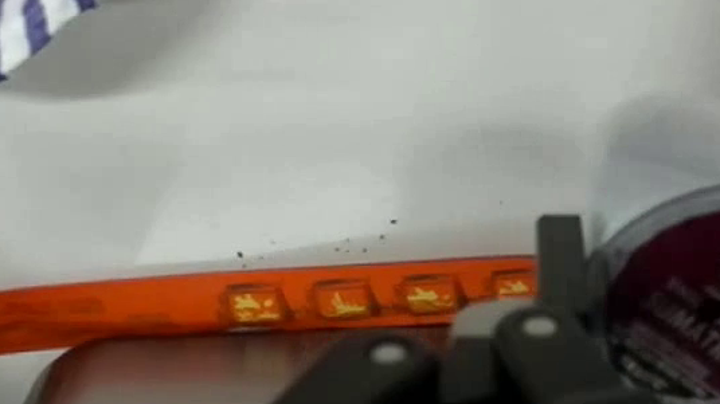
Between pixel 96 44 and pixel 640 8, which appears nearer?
pixel 640 8

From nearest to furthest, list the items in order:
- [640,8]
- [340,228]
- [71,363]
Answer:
[640,8] → [340,228] → [71,363]

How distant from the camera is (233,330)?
32.5 centimetres

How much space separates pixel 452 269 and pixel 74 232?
0.365 ft

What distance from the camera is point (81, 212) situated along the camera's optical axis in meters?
0.304

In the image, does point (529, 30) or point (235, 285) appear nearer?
point (529, 30)

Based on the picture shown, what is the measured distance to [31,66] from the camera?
0.275m

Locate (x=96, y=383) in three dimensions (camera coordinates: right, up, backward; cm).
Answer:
(-7.7, -5.4, -31.4)

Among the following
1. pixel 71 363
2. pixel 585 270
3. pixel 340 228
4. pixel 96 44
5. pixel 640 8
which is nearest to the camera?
pixel 585 270

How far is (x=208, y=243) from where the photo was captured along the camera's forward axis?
1.007 feet

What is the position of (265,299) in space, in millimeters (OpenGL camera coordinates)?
(-28, -30, -309)

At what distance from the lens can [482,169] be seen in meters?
0.282

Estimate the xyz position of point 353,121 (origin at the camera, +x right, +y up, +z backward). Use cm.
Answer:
(-0.1, 2.2, -27.6)

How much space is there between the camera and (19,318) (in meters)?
0.327

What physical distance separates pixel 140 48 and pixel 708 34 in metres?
0.149

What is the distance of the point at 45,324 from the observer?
0.328 m

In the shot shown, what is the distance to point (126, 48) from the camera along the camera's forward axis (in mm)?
269

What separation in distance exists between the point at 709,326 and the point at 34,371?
0.823ft

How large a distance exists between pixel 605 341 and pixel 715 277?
21 millimetres

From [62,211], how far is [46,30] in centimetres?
8.9

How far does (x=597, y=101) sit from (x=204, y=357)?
14.3 cm

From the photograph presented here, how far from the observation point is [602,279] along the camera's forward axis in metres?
0.153

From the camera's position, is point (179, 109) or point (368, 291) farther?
point (368, 291)
